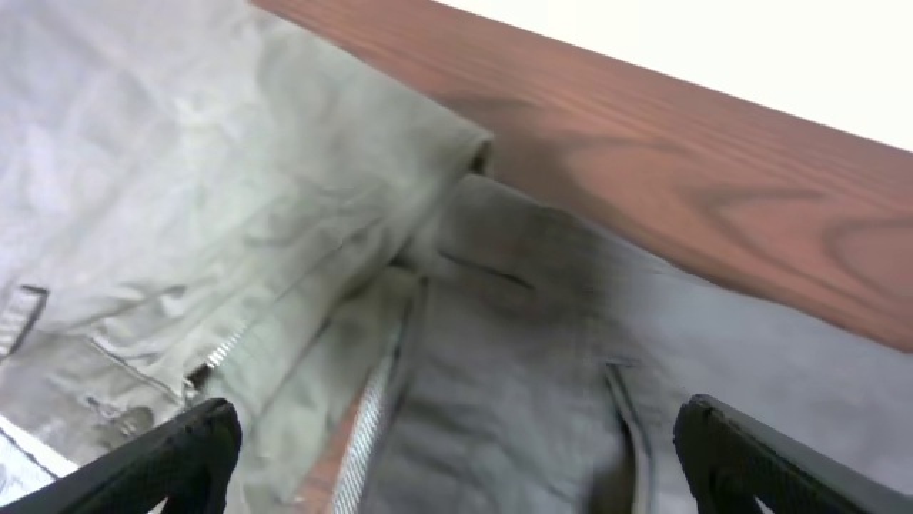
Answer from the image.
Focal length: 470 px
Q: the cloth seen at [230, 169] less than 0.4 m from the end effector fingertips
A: yes
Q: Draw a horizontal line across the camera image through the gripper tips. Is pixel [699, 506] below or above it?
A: below
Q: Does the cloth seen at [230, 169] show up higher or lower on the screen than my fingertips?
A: higher
